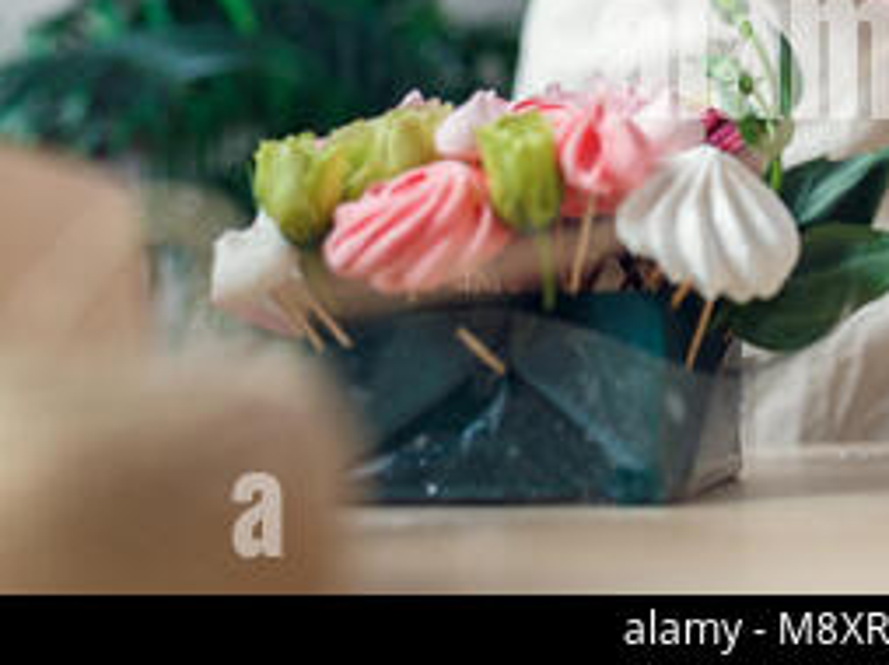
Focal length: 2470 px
the green marshmallow seen at <523, 169> to the bouquet of marshmallows seen at <572, 211> dist ... 3.8 cm
the spot at pixel <222, 495> to the spot at pixel <418, 400> dist ... 38.9 cm
the spot at pixel <736, 313> to the spot at pixel <638, 460> dist ... 9.9 cm
